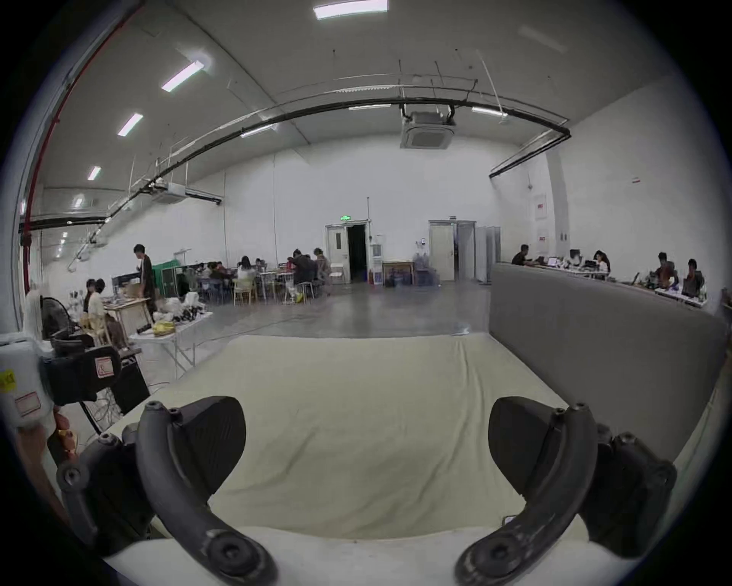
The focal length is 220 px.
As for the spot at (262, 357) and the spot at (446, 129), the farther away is the spot at (446, 129).
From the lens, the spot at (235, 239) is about 7.53 meters away.
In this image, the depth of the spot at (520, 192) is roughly 6.07 meters.
